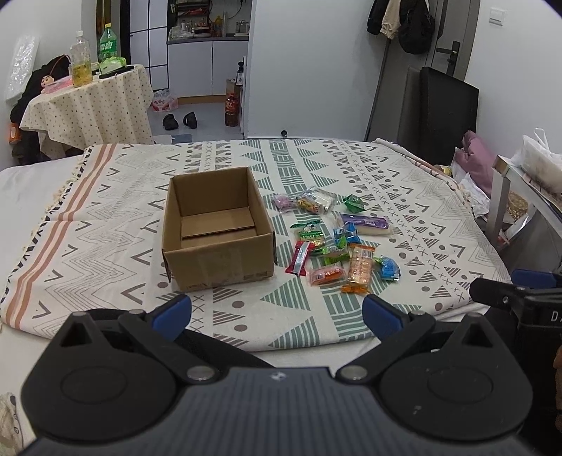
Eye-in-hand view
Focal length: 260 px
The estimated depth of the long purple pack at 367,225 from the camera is 49.5 cm.
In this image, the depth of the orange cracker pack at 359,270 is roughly 40.8 cm.
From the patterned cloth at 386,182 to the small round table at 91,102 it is 101.1 cm.
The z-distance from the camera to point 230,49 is 213.9 cm.
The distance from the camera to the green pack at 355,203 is 55.3 cm.
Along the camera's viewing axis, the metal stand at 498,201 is 49.0 cm out.
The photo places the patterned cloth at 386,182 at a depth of 67.5 cm.
